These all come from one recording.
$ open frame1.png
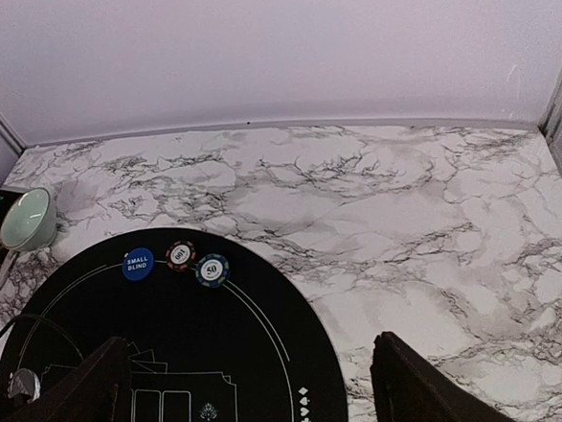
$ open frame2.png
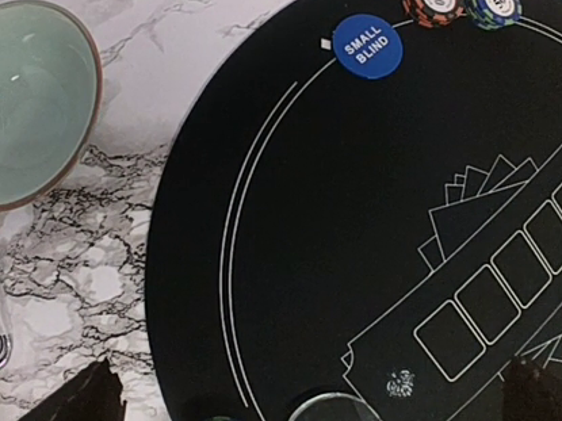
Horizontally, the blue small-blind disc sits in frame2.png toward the right.
